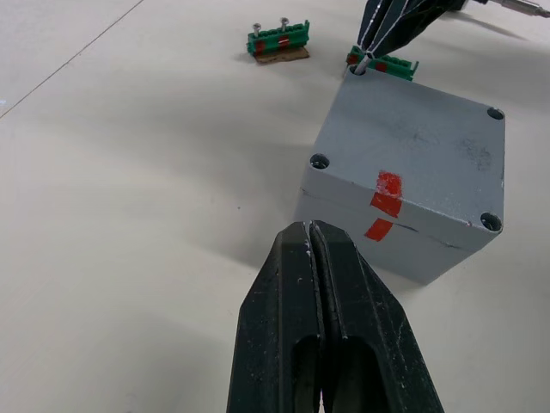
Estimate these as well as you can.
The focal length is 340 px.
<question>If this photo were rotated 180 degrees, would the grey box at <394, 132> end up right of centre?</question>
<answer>no</answer>
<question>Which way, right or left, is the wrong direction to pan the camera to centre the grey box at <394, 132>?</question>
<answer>left</answer>
